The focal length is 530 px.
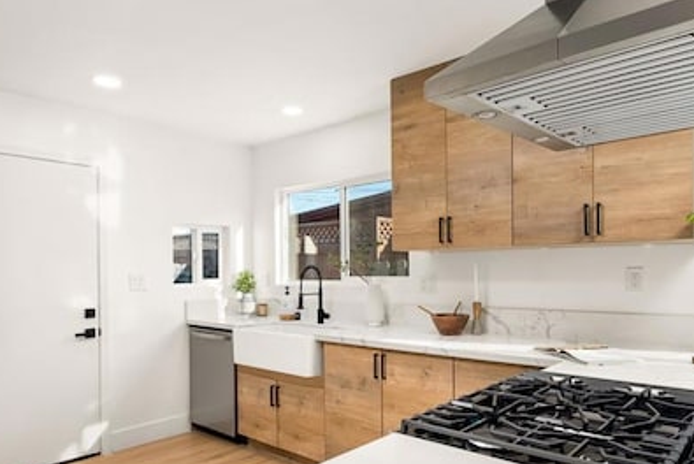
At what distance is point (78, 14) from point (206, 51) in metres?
0.59

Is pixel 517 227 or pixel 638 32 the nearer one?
pixel 638 32

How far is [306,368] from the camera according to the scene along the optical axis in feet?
10.3

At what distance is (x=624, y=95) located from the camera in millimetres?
1329

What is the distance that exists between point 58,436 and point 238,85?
2545mm

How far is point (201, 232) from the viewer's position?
449cm

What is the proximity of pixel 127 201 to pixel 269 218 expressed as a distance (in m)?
1.13

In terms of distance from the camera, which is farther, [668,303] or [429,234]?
[429,234]

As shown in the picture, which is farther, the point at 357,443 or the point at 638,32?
the point at 357,443

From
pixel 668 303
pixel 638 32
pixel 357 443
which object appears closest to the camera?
pixel 638 32

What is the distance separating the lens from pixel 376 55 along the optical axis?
2.85m

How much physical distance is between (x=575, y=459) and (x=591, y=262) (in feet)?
6.84

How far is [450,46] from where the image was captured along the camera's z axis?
8.98 ft

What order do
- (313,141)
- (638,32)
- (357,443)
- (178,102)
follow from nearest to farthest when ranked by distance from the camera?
(638,32), (357,443), (178,102), (313,141)

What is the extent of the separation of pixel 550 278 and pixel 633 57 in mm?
1945

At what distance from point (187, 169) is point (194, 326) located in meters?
1.24

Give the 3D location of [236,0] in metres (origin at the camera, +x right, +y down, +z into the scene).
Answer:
(-0.45, -0.95, 2.32)

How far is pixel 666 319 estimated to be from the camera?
2.44 m

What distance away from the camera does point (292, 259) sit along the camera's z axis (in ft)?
14.8

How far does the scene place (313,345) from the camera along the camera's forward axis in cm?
318

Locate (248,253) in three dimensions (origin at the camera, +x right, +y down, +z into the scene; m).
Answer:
(-0.85, 0.20, 4.70)

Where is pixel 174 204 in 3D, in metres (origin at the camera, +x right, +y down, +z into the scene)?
(-1.33, -0.20, 4.24)

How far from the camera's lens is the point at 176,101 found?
359cm
